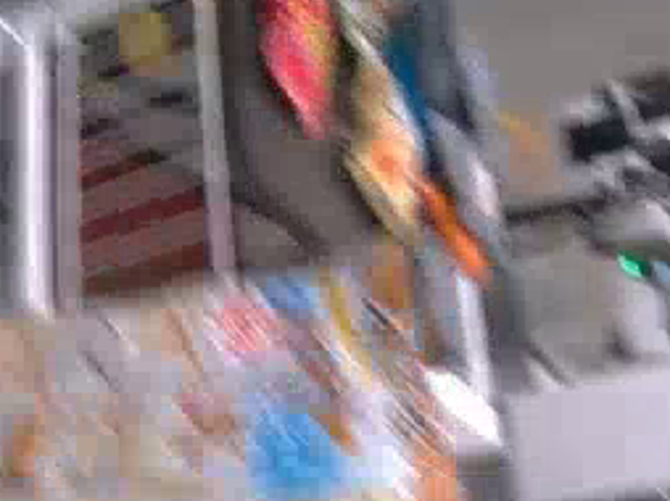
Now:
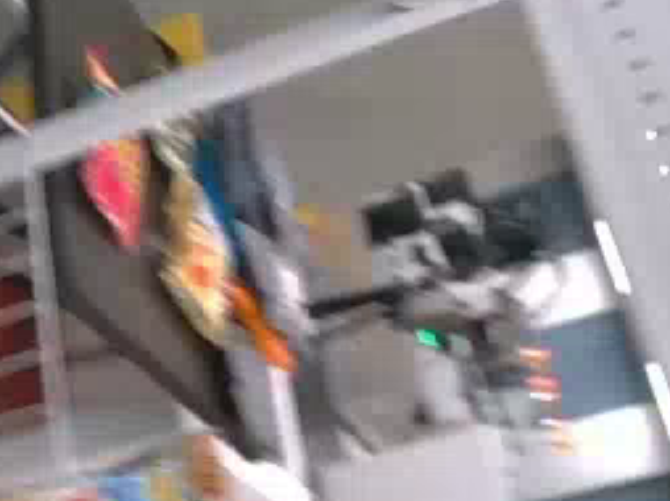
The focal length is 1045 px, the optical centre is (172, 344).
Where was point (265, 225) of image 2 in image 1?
[459, 118]
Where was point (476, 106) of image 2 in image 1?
out of view
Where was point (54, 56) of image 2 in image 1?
out of view
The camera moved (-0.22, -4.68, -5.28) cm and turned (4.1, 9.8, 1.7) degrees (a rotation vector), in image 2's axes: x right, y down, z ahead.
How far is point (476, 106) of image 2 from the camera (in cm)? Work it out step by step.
Match in image 1: out of view, so can't triangulate
Estimated depth ≈ 237.9 cm
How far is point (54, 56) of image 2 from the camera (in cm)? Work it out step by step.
Match in image 1: out of view, so can't triangulate
Estimated depth ≈ 141.0 cm
